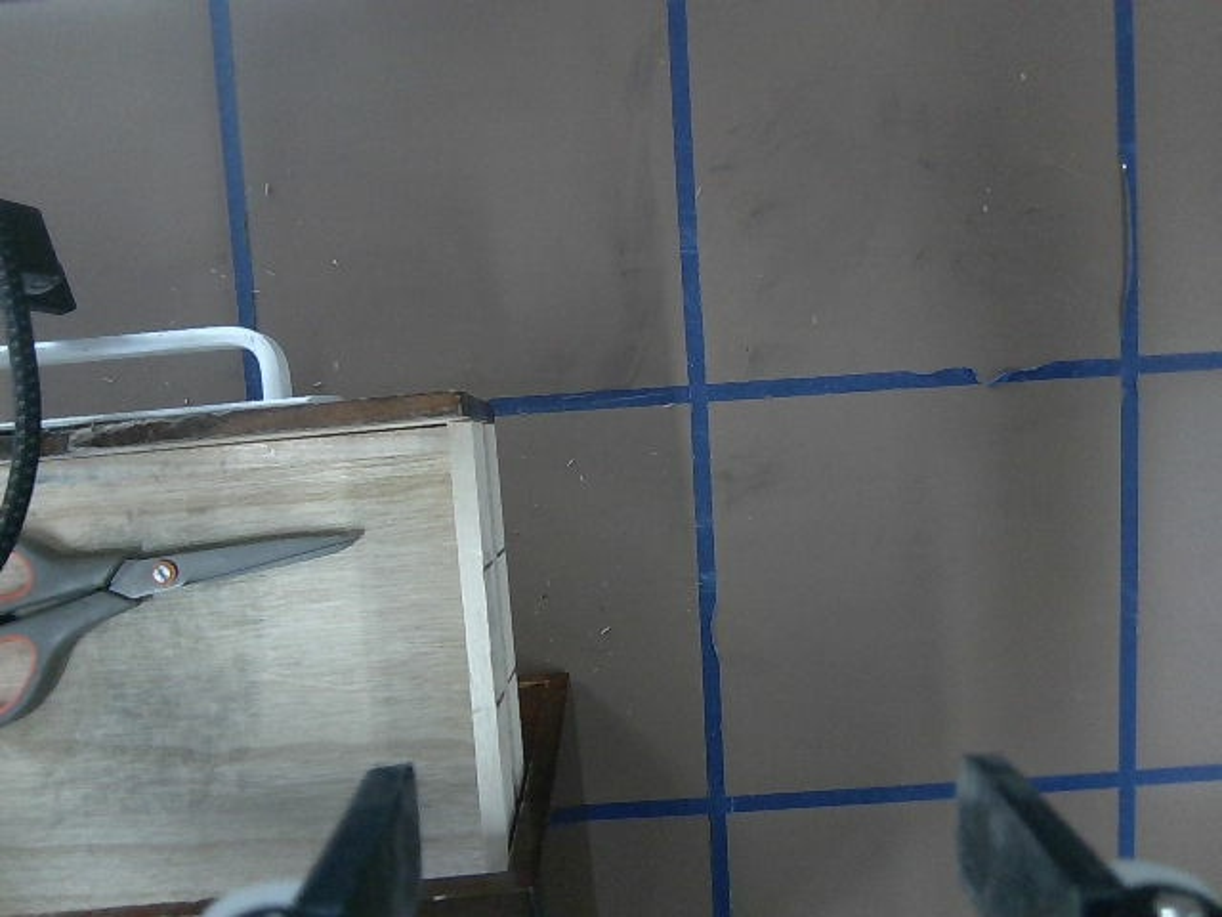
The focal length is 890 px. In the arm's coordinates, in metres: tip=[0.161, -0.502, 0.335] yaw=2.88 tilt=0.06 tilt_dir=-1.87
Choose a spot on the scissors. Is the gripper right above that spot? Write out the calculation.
Scissors: pixel (58, 597)
Spot straight below the gripper: (640, 539)
Gap right in the image ≈ -0.246 m
Gap up in the image ≈ -0.003 m
Image right, in the arm's axes = (cos(yaw), sin(yaw)) = (cos(2.88), sin(2.88)) = (-0.966, 0.259)
Image up, in the arm's axes = (-sin(yaw), cos(yaw)) = (-0.259, -0.966)
Move = gap right × image right + gap up × image up = -0.246 × (-0.966, 0.259) + (-0.003) × (-0.259, -0.966) = (0.238, -0.061) m
Target = tip + move = (0.161, -0.502) + (0.238, -0.061) = (0.399, -0.563) m
Length of the move = √(0.238² + (-0.061)²) = 0.246 m
Lined up (within 0.02 m)? 0.246 ≥ 0.02, so no
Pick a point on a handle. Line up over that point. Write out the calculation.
Handle: pixel (35, 644)
Spot straight below the gripper: (640, 539)
Gap right in the image ≈ -0.256 m
Gap up in the image ≈ -0.022 m
Image right, in the arm's axes = (cos(yaw), sin(yaw)) = (cos(2.88), sin(2.88)) = (-0.966, 0.259)
Image up, in the arm's axes = (-sin(yaw), cos(yaw)) = (-0.259, -0.966)
Move = gap right × image right + gap up × image up = -0.256 × (-0.966, 0.259) + (-0.022) × (-0.259, -0.966) = (0.253, -0.045) m
Target = tip + move = (0.161, -0.502) + (0.253, -0.045) = (0.414, -0.547) m
Length of the move = √(0.253² + (-0.045)²) = 0.257 m
Lined up to begin with (within 0.02 m)? 0.257 ≥ 0.02, so no
